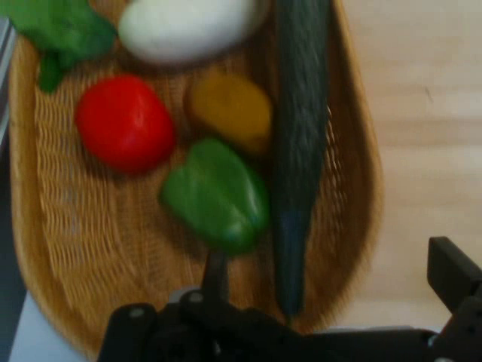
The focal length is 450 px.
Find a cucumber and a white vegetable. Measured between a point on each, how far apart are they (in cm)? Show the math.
Cucumber: at (302, 18), depth ≈ 30.3 cm
White vegetable: at (164, 32), depth ≈ 36.4 cm
Gap across the image ≈ 10.2 cm
Depth gap = 36.4 - 30.3 = 6.1 cm
Straight-line distance = sqrt(gap across the image^2 + depth gap^2) = sqrt(10.2^2 + 6.1^2) = 11.9 cm
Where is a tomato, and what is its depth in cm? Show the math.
Pixel: (124, 124)
Edges: (95, 85), (154, 167)
Span in the image = sqrt((154 - 95)^2 + (167 - 85)^2) = 101 px
Real span ≈ 7.7 cm
Depth = focal length * real span / span in the image = 450 * 7.7 / 101 = 34.3 cm
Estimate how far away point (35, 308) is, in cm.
37.5
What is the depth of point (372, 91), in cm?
39.1
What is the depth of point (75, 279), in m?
0.357
